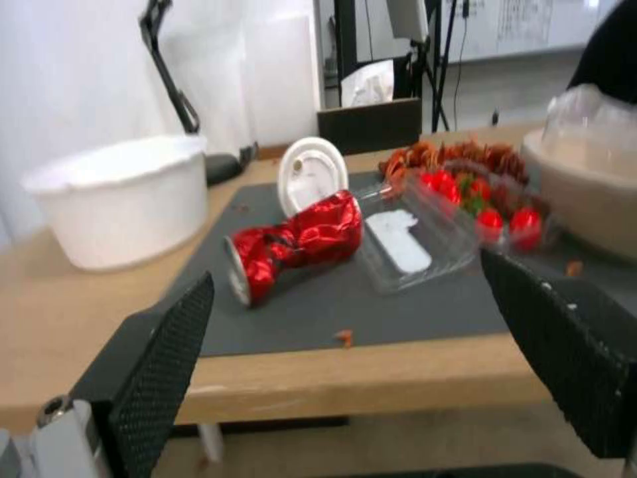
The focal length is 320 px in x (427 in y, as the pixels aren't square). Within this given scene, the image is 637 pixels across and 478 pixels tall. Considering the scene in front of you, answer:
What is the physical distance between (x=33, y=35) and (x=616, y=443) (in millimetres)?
1072

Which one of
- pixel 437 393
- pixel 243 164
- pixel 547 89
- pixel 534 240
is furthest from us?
pixel 547 89

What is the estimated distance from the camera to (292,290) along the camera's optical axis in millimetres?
316

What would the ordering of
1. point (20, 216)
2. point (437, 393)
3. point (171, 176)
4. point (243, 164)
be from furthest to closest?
point (20, 216)
point (243, 164)
point (171, 176)
point (437, 393)

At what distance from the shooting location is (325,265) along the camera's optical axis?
345 mm

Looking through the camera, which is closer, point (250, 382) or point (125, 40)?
point (250, 382)

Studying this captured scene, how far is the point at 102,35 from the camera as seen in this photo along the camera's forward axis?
752 millimetres

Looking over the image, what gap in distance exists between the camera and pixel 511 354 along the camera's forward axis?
0.215 metres

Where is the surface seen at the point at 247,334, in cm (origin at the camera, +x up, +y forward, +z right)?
(-5.9, 27.1, -5.9)

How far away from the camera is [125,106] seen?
79.9cm

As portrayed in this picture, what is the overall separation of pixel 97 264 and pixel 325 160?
0.297m

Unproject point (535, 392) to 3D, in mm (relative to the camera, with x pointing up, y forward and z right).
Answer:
(-72, 204, 140)

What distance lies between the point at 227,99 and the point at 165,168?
46.6 cm

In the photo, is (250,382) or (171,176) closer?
(250,382)

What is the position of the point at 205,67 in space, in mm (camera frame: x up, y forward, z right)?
(319, 785, -273)

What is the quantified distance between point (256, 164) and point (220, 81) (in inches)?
7.34

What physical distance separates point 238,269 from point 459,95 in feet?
9.133

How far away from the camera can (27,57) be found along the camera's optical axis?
763 mm

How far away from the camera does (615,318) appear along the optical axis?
0.235 ft

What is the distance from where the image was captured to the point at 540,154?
33.9cm

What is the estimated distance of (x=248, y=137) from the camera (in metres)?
0.826

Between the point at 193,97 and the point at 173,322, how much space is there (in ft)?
2.674

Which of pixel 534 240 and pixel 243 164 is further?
pixel 243 164
